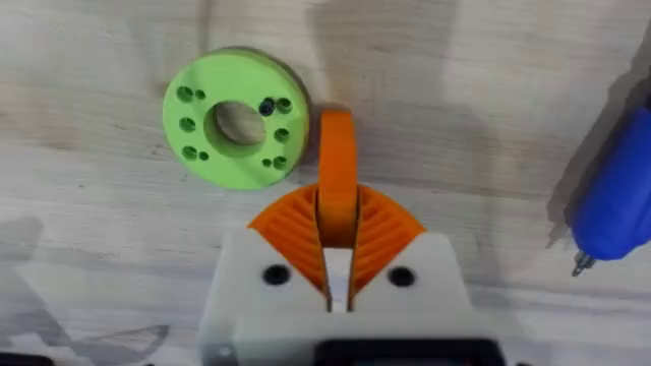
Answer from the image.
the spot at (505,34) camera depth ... 21.5 centimetres
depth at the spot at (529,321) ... 33.4 centimetres
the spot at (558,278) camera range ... 30.7 centimetres
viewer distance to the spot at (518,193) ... 26.8 centimetres
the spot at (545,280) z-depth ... 30.9 centimetres
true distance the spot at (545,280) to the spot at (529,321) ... 5.1 centimetres
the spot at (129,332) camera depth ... 35.4 centimetres
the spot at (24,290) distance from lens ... 32.8 centimetres
